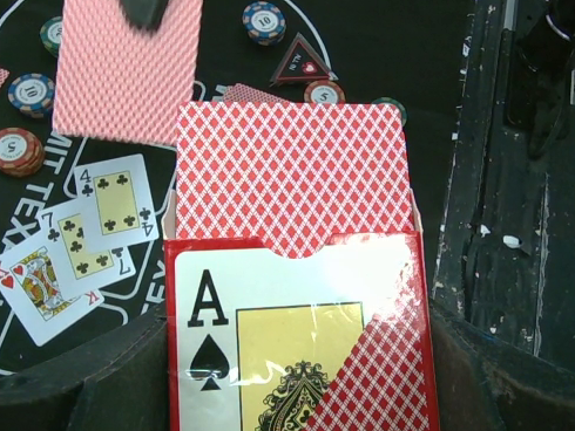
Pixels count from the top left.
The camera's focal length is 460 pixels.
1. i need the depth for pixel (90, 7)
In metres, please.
It's roughly 0.224 m from the lens.
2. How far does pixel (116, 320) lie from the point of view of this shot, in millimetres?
Estimated at 388 mm.
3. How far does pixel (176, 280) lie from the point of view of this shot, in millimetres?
It's about 108 mm away.
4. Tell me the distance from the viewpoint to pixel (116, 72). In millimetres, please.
It's roughly 224 mm from the lens.
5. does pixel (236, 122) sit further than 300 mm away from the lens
Nope.
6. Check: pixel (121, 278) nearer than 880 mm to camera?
Yep.
